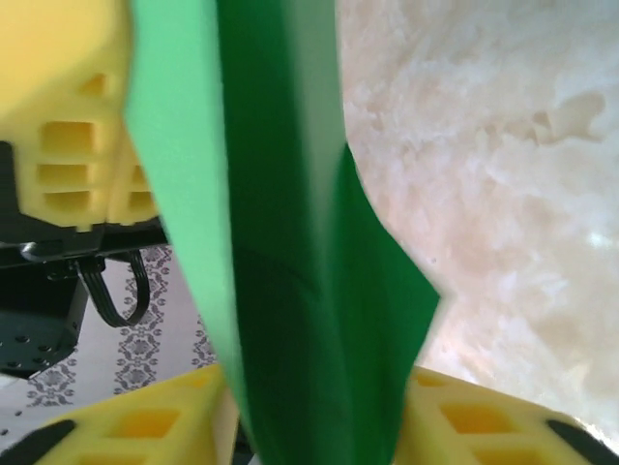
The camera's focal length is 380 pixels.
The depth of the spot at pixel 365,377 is 3.2 inches.
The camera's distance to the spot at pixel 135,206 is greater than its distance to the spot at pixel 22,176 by 0.8 inches.
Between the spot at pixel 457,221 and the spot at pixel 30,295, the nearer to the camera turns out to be the spot at pixel 30,295.
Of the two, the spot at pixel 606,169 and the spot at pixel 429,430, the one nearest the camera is the spot at pixel 429,430.
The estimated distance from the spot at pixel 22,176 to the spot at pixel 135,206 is 1.0 inches.
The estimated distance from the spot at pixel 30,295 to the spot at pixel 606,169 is 11.8 inches.
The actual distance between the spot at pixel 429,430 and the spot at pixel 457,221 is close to 9.1 inches.
